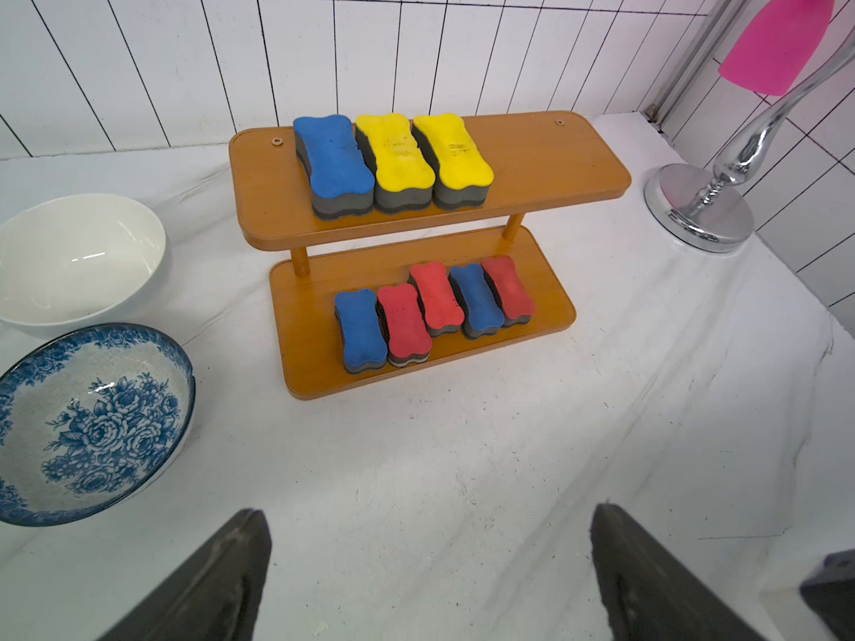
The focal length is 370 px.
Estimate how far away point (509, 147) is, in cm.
29.4
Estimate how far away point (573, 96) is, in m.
0.62
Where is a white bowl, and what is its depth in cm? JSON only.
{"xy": [65, 265], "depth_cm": 30.8}
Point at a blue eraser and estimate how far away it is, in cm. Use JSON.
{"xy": [353, 304], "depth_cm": 33.1}
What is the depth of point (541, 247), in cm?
44.6
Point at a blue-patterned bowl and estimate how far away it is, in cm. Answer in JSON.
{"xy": [80, 422], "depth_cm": 26.4}
